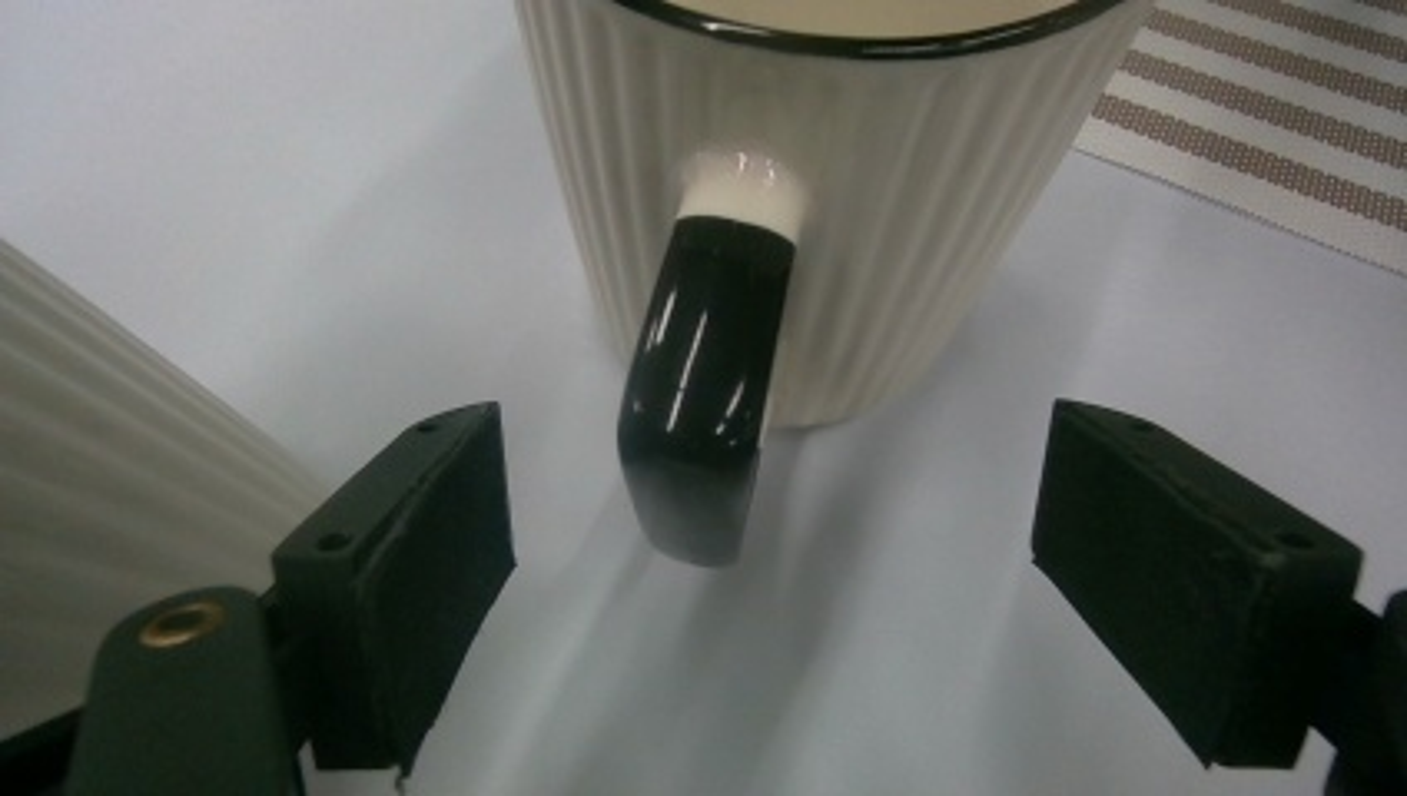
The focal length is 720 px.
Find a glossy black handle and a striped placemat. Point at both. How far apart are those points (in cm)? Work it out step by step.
Glossy black handle: at (705, 349), depth ≈ 7.4 cm
Striped placemat: at (1252, 104), depth ≈ 20.1 cm
Gap in the image plane ≈ 17.3 cm
Depth gap = 20.1 − 7.4 = 12.7 cm
Straight-line distance = √(gap in the image plane² + depth gap²) = √(17.3² + 12.7²) = 21.5 cm
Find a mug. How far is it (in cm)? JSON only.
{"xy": [808, 147], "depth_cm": 8.0}
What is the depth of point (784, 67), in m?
0.07
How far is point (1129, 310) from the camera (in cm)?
17.1
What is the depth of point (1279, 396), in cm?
16.1
